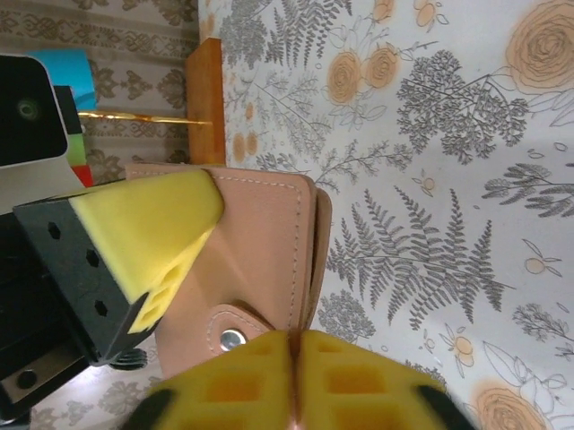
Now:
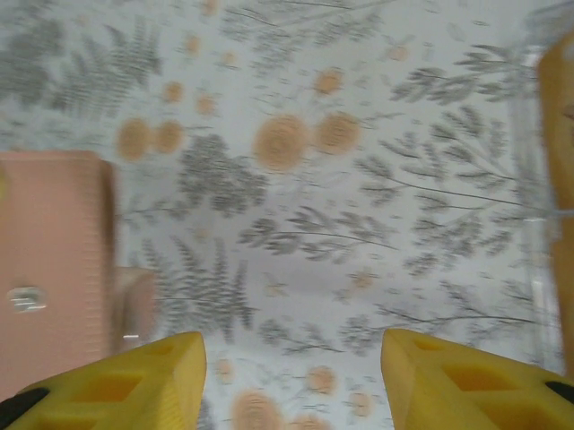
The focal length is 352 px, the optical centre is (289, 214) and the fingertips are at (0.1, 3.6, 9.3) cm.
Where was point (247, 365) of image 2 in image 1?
[494, 352]
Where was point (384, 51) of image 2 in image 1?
out of view
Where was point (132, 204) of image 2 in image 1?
[347, 152]
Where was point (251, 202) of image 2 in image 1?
[502, 140]
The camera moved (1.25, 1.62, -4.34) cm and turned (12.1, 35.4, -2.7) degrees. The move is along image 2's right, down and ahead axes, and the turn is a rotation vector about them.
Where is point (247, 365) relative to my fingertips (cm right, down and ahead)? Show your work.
Same point in image 1: (494, 352)
Lens distortion: small
Corrected for the turn = (494, 352) rotated by (-12.1, -35.4, 2.7) degrees = (256, 426)
Disparity in y = 426 − 365 = 61 px
Pixels from centre = 426 − 214 = 212 px
Depth = (focal length × move down − pixels from centre × move ahead) / disparity = (352 × 1.62 − 212 × (-4.34)) / 61 = (570.24 − (-920.08)) / 61 = 1490.32 / 61 = 24.4 cm
Right of the camera = (x − centre x) × depth / focal length = (247 − 289) × 24.4 / 352 = -2.9 cm
Down from the camera = (y − centre y) × depth / focal length = (365 − 214) × 24.4 / 352 = 10.5 cm
Offset = (right, down, depth) − fingertips = (-2.9, 10.5, 24.4) − (0.1, 3.6, 9.3) = (-3.0, 6.9, 15.1) cm
Is that point where the fingertips would close? no
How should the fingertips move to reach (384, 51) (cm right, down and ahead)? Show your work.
Same point in image 1: out of view, so can't triangulate
Depth ≈ 22.9 cm
Right of the camera ≈ 6.2 cm
Down from the camera ≈ -10.8 cm
Offset = (right, down, depth) − fingertips = (6.2, -10.8, 22.9) − (0.1, 3.6, 9.3) = (6.1, -14.4, 13.6) cm
Is that point where the fingertips would close? no
